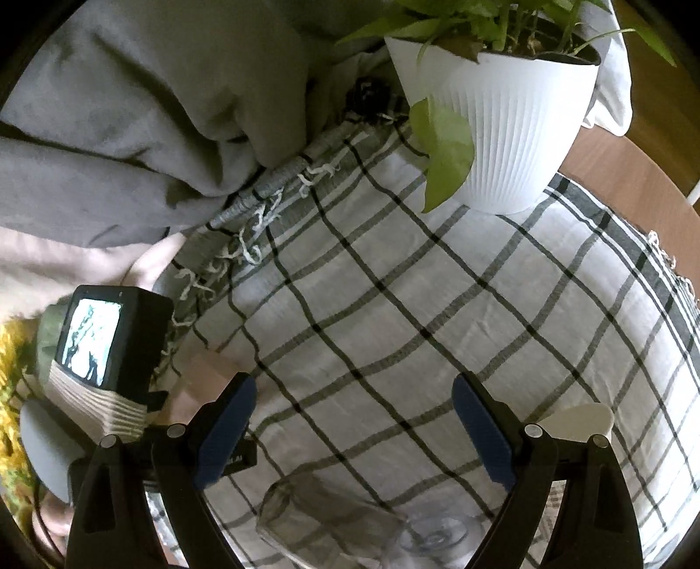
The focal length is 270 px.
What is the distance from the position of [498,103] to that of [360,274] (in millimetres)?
168

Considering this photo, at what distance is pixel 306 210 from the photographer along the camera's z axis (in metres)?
0.265

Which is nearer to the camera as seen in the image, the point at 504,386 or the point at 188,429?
the point at 188,429

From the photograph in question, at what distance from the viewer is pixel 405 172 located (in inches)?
9.53

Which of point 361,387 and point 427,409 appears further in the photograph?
point 361,387

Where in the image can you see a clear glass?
(323,521)

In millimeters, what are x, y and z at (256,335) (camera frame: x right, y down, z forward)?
(-91, 32, 241)

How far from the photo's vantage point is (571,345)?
153mm

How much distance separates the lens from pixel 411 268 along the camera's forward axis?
0.704 ft

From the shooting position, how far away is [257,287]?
255mm

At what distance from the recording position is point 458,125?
0.097 meters

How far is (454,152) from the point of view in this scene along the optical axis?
0.102 metres

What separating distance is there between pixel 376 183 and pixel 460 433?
0.762ft

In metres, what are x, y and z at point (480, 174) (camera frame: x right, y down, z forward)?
(0.091, -0.091, 0.163)

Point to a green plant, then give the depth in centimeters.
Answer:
(450, 149), 10.2 centimeters

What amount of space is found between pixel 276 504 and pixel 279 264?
21.0 cm

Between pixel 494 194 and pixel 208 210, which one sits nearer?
pixel 494 194

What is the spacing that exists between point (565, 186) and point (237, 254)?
1.113ft

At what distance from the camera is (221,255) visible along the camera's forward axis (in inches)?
10.18

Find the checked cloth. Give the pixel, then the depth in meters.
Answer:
(393, 306), 0.210 meters

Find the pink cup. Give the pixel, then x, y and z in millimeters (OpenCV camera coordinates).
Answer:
[205,376], at (-122, 62, 192)
